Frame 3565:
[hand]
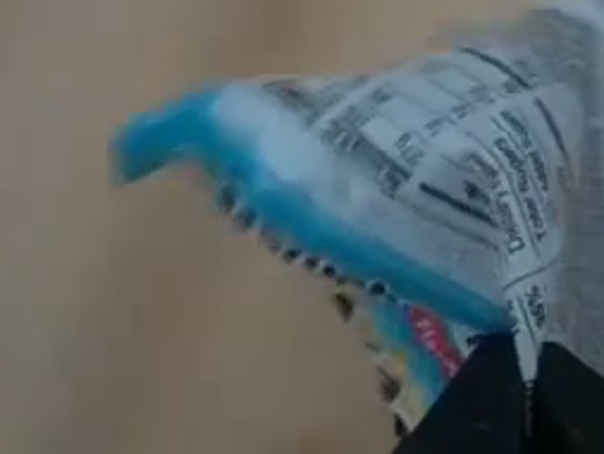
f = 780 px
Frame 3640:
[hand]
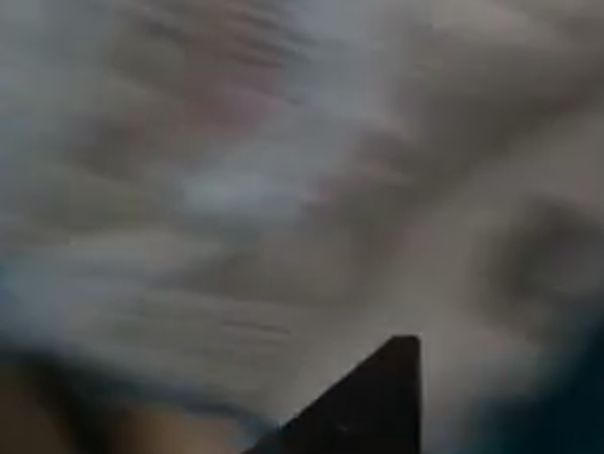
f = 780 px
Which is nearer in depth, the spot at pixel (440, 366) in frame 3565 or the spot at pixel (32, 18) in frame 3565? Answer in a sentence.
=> Checking the spot at pixel (440, 366) in frame 3565 against the spot at pixel (32, 18) in frame 3565, the one with less depth is the spot at pixel (440, 366) in frame 3565.
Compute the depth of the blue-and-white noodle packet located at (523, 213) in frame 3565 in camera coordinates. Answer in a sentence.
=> The depth of the blue-and-white noodle packet located at (523, 213) in frame 3565 is 4.4 in.
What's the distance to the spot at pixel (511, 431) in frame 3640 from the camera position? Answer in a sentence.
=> Seen from the camera, the spot at pixel (511, 431) in frame 3640 lies at a depth of 7.8 in.
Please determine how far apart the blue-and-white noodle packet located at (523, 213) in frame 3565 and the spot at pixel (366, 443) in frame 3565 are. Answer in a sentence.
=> Taking depth into account, the blue-and-white noodle packet located at (523, 213) in frame 3565 and the spot at pixel (366, 443) in frame 3565 are 2.9 in apart.
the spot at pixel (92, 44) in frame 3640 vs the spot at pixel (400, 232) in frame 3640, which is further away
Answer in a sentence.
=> Of the spot at pixel (92, 44) in frame 3640 and the spot at pixel (400, 232) in frame 3640, the camera is farther from the spot at pixel (92, 44) in frame 3640.
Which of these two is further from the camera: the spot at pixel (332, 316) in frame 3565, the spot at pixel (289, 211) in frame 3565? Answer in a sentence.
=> For the spot at pixel (332, 316) in frame 3565 versus the spot at pixel (289, 211) in frame 3565, the deeper object is the spot at pixel (332, 316) in frame 3565.
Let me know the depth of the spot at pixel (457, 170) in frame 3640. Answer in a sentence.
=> The distance from the camera to the spot at pixel (457, 170) in frame 3640 is 8.1 in.
